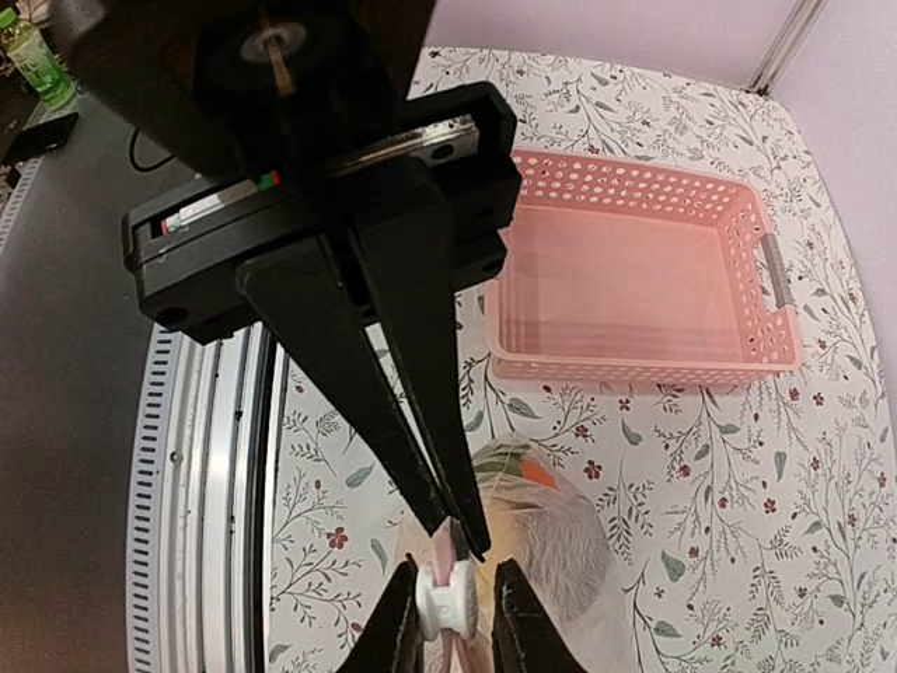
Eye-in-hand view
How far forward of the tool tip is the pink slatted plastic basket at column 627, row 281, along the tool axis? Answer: 37.9 centimeters.
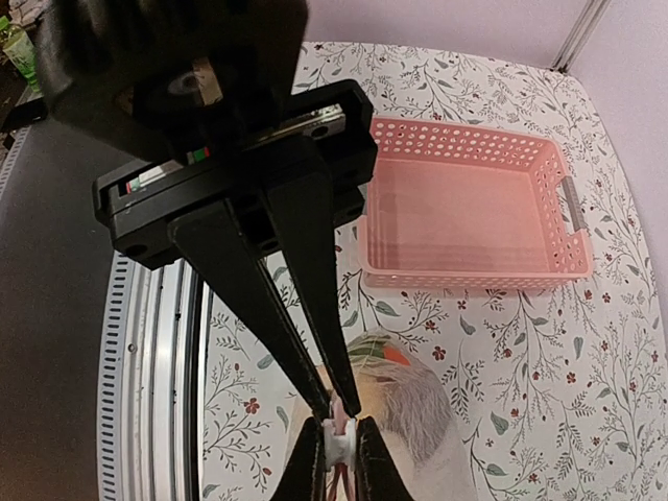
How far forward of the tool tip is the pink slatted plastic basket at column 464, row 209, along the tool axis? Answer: 38.6 centimeters.
